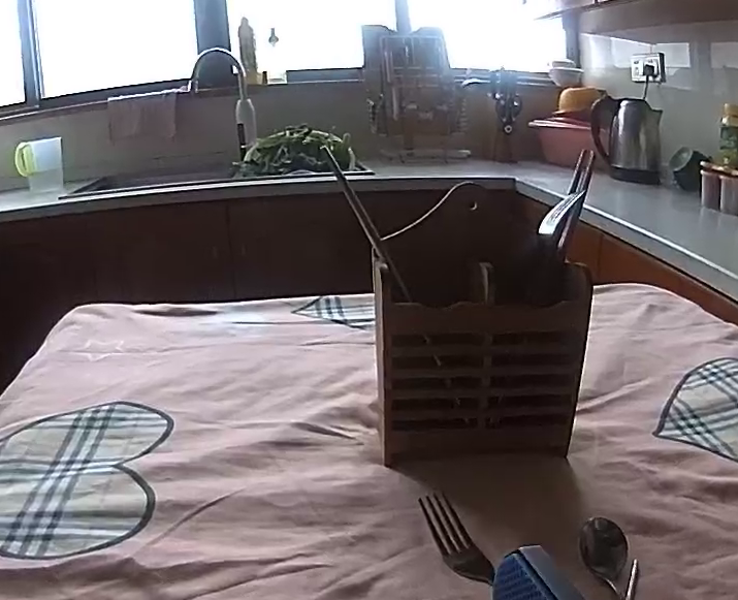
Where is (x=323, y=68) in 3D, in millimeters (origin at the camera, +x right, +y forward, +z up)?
(-129, 2115, 802)

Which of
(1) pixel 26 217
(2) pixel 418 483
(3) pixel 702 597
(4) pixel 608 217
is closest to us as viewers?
(3) pixel 702 597

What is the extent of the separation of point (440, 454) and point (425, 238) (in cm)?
15.4

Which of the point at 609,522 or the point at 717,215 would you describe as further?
the point at 717,215

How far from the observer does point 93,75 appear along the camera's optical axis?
6.704 ft

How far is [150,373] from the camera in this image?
568 millimetres

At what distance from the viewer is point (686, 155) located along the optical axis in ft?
4.876

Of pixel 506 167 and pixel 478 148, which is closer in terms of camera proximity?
pixel 506 167

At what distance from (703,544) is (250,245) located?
4.334ft

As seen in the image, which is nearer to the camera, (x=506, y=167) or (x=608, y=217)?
(x=608, y=217)

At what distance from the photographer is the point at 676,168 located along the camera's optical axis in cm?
150.0

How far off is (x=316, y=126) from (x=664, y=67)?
3.653 feet

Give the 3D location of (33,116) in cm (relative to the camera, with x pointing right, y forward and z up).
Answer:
(-107.8, 185.4, 64.5)

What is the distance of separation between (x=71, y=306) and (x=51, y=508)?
4.222 ft

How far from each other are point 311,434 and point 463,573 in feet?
0.589

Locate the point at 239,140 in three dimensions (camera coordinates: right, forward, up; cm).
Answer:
(-37.2, 185.5, 48.3)

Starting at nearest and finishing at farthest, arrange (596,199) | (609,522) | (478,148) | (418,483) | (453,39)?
1. (609,522)
2. (418,483)
3. (596,199)
4. (478,148)
5. (453,39)

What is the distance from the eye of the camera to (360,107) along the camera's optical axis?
77.93 inches

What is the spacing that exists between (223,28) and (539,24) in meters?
1.135

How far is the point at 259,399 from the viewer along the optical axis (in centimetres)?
52.6

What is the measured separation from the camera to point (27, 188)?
1.834 meters

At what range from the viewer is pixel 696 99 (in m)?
1.547

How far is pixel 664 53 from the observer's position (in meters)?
1.662
